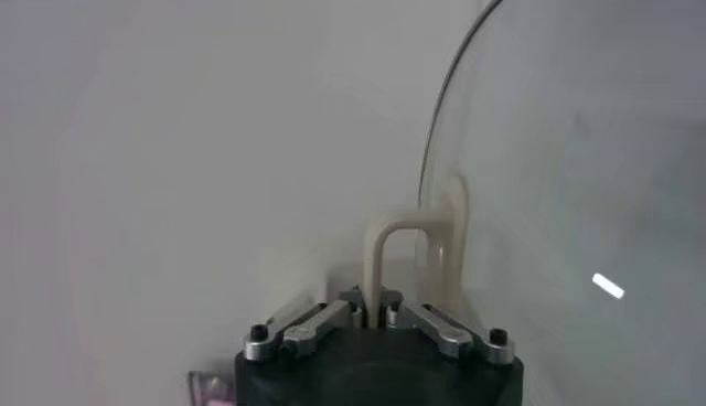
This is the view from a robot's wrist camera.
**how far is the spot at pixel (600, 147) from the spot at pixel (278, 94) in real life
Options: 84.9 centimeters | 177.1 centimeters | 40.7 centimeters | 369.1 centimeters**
40.7 centimeters

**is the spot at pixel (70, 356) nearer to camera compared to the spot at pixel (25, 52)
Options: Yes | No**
No

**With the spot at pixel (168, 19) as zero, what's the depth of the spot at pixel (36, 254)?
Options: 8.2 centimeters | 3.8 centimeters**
8.2 centimeters

